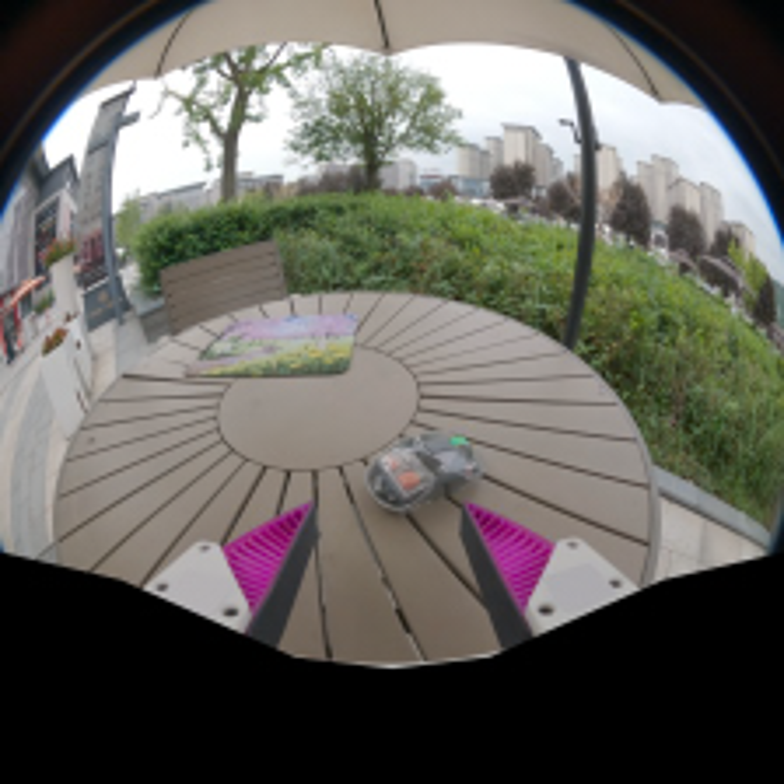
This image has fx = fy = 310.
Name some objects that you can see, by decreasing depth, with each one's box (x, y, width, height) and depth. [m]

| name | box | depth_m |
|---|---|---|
| brown wooden chair | [161, 242, 126, 94] | 1.015 |
| black metal pole | [564, 60, 31, 290] | 0.672 |
| colorful landscape placemat | [186, 315, 171, 63] | 0.469 |
| clear plastic container | [364, 434, 119, 80] | 0.245 |

